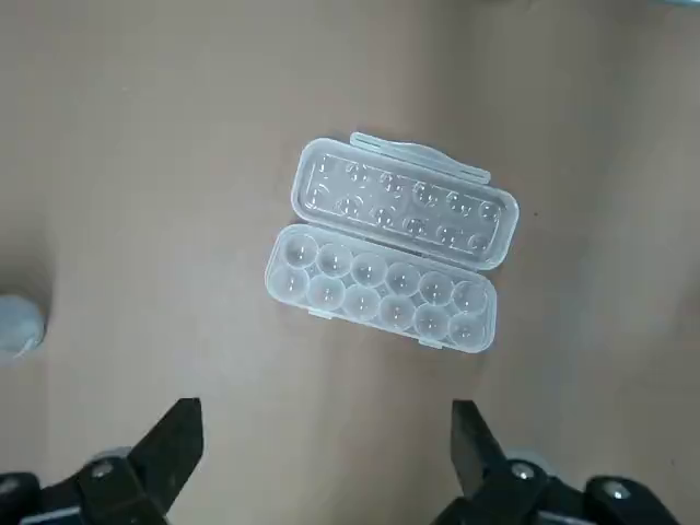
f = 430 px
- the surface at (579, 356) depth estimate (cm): 62
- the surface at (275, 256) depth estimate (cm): 56
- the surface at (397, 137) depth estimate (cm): 57
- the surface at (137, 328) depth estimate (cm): 60
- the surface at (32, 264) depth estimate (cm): 58
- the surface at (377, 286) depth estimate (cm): 57
